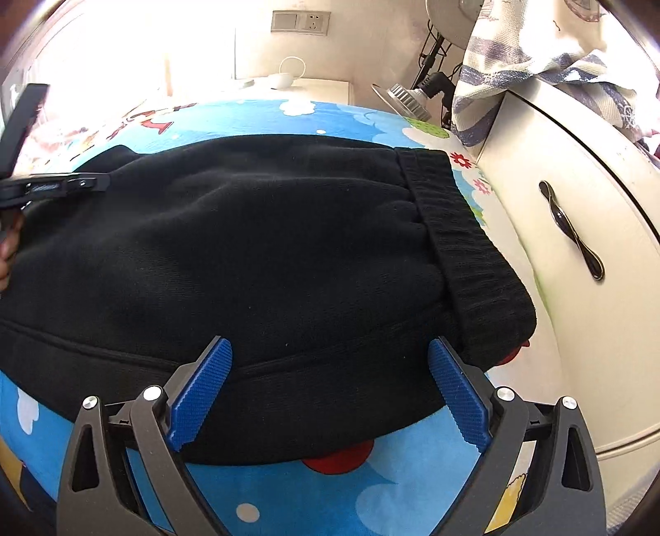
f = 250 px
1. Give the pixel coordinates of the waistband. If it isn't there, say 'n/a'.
x=458, y=243
